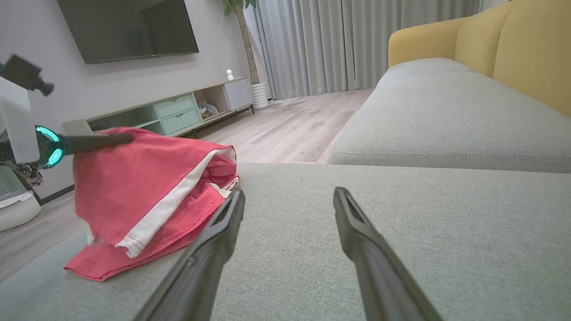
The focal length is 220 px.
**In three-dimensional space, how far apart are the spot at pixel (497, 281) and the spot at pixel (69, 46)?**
2.58 m

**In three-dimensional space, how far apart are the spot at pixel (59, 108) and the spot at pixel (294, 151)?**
1.82 m

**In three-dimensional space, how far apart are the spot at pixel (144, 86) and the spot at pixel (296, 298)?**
2.61 m

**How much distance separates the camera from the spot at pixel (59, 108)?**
1.60 m

